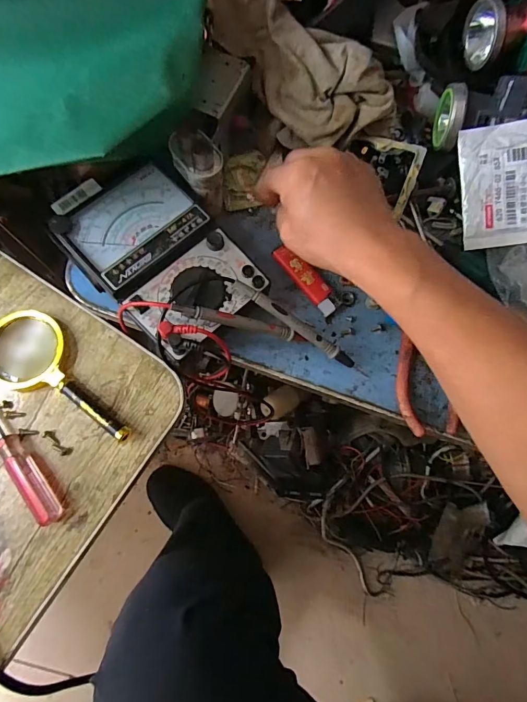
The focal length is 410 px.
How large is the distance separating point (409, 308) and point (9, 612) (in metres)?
0.37

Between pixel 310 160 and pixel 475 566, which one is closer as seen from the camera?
pixel 310 160

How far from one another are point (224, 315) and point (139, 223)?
0.380 feet

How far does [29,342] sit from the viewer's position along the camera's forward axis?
345 millimetres

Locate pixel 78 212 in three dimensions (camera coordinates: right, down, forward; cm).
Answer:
(-16.1, -12.1, 35.0)

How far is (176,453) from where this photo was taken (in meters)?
0.80

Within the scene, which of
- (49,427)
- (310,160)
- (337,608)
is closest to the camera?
(310,160)

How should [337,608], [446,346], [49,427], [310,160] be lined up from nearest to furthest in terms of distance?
[446,346], [310,160], [49,427], [337,608]

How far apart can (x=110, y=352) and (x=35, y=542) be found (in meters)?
0.16

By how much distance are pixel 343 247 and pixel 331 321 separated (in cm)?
9.8

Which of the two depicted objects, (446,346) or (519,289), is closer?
(446,346)

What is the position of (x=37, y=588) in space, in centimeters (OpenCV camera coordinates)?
(-17.1, 18.0, 31.4)

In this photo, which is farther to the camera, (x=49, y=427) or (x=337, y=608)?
(x=337, y=608)

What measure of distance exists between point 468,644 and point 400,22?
0.96 m

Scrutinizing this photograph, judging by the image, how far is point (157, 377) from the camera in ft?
1.16

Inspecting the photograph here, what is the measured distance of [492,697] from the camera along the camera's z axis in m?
0.73

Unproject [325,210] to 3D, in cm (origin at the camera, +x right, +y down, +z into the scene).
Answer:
(4.6, -10.5, 29.8)

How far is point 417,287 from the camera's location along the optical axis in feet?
0.90

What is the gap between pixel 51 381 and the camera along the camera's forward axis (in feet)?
1.12

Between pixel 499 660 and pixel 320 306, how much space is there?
78.7cm

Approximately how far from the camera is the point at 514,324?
255 mm

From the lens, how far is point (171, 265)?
1.141 ft

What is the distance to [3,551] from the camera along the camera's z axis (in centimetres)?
31.9
